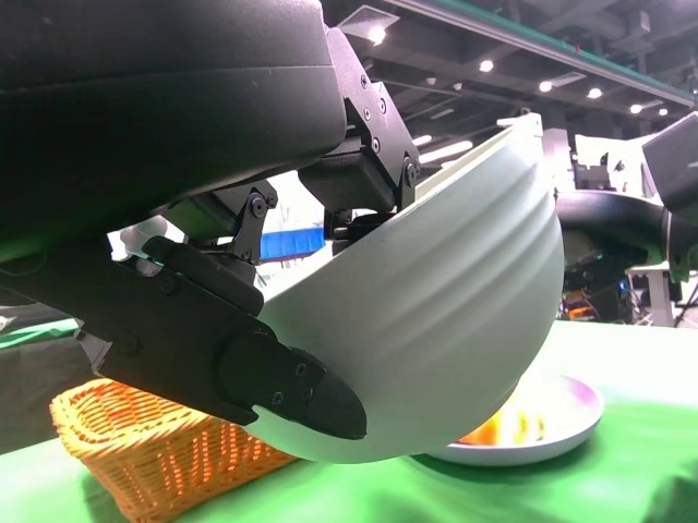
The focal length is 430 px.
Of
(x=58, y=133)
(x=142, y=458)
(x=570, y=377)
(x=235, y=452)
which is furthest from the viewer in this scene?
(x=570, y=377)

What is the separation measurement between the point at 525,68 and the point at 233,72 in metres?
5.60

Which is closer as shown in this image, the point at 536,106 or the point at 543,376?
the point at 543,376

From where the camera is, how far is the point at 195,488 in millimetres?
330

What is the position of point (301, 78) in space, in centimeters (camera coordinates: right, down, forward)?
(-1.2, -3.9, 9.1)

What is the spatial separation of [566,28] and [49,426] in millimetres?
5296

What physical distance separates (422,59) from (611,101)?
270.7 cm

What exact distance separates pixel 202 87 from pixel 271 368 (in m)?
0.07

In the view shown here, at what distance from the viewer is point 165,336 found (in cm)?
9.6

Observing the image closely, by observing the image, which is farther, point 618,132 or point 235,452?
point 618,132

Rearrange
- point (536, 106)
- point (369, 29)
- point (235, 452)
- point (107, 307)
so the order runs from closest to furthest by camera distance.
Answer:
point (107, 307) < point (235, 452) < point (369, 29) < point (536, 106)

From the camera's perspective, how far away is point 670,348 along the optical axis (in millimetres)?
544

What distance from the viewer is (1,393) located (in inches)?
28.45

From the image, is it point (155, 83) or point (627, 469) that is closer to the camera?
point (155, 83)

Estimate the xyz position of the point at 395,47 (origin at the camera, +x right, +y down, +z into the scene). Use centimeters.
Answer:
(39.4, -216.9, 427.8)

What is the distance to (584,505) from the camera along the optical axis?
0.916ft

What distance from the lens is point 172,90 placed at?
70 mm

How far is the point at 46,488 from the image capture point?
0.39m

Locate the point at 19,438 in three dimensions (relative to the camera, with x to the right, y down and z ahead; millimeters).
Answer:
(-581, 304, 728)

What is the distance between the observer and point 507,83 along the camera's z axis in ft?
16.51

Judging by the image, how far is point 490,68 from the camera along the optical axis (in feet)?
15.78

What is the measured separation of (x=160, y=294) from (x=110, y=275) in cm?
1.1
